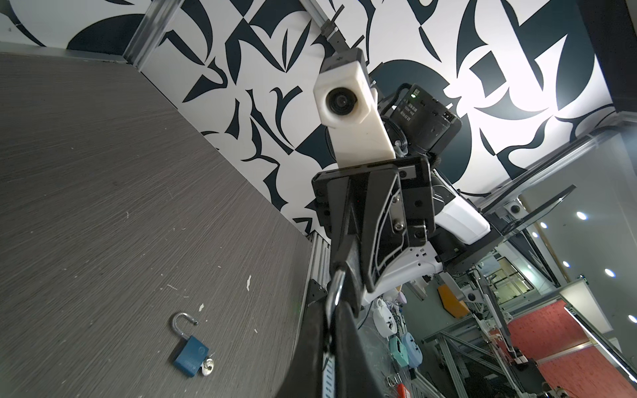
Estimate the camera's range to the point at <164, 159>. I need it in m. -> 0.496
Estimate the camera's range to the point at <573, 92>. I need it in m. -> 0.606
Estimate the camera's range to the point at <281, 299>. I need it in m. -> 0.525
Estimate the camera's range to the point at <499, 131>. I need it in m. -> 0.658
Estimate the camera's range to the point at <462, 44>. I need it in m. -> 0.581
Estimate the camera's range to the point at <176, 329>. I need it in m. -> 0.333
